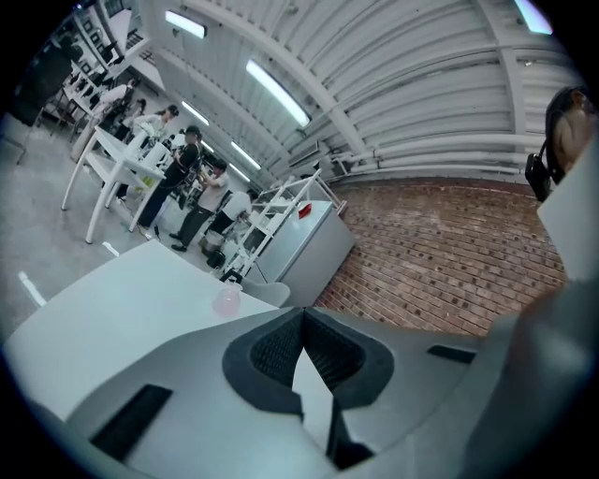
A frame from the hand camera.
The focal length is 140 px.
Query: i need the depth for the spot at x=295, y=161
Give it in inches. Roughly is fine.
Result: 111 inches
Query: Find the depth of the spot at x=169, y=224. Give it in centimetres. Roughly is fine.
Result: 209 centimetres
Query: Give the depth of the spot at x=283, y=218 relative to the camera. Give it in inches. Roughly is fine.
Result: 61 inches
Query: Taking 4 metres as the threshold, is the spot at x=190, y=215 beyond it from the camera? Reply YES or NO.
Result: NO
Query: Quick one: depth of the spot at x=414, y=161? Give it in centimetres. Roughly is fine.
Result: 119 centimetres
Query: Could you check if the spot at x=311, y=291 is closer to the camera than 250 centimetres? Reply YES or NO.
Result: YES
